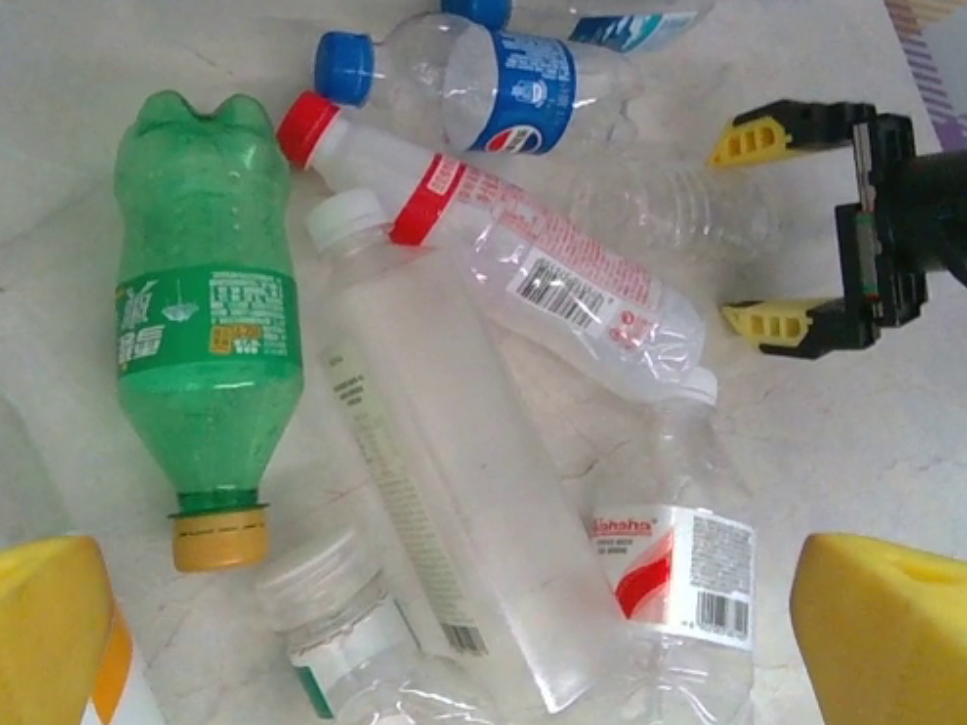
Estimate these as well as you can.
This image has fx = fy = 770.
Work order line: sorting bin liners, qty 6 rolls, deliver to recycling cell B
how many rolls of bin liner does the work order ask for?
6 rolls

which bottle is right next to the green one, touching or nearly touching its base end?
The bottle with the red cap is next to the base of the green bottle.

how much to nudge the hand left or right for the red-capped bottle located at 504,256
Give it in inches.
Right 1.0 inches

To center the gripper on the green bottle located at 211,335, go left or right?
Left

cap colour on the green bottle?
Orange-yellow

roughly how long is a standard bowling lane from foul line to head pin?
About 18.3 m (60 ft)

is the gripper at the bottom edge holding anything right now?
No, its yellow fingers are open with nothing gripped between them.

